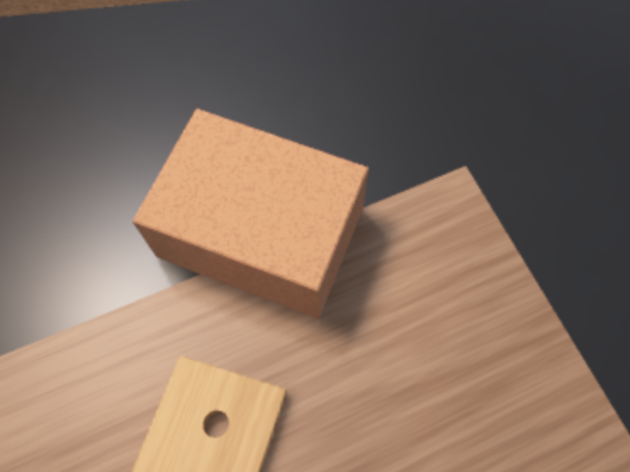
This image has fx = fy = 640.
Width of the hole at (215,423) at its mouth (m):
0.011
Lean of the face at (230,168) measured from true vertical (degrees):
90
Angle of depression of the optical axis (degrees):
68
